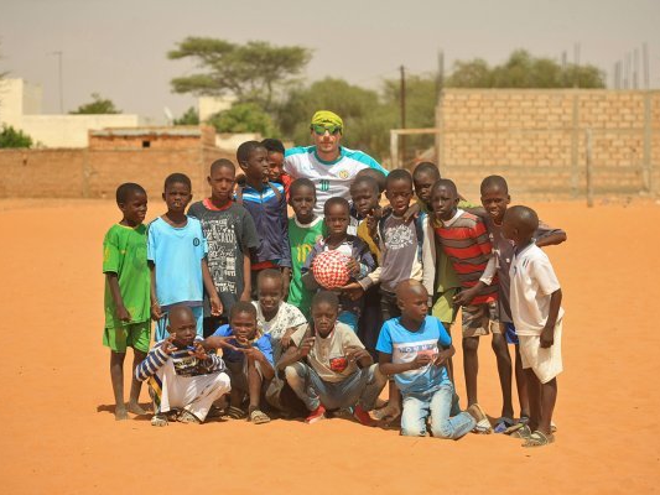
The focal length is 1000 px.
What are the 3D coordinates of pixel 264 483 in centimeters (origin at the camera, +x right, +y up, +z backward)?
(-35, -127, -539)

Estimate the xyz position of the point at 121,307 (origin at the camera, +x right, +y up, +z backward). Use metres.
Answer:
(-1.42, -0.41, -6.84)

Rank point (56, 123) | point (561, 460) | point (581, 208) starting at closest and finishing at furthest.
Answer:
1. point (561, 460)
2. point (581, 208)
3. point (56, 123)

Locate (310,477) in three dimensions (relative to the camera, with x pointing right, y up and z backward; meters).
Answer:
(-0.11, -1.26, -5.51)

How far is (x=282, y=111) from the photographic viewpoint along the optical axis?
6405cm

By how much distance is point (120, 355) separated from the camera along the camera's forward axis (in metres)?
7.02

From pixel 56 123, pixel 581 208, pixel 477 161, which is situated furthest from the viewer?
pixel 56 123

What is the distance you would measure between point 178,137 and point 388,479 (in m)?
27.3

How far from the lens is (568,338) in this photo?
10.4 m

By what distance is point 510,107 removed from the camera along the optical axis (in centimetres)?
2888

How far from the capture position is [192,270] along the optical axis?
6875 millimetres

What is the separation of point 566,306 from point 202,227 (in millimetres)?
6528

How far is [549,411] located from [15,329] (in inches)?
261

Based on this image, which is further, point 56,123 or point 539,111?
point 56,123

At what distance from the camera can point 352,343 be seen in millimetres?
6665

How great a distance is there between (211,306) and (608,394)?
10.7 ft

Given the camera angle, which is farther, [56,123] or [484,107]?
[56,123]

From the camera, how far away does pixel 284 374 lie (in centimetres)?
681

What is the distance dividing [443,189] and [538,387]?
1.40 metres

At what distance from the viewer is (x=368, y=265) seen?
6947 millimetres

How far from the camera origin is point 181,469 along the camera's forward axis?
5594mm

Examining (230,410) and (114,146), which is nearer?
(230,410)

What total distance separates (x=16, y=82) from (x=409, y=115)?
25731mm
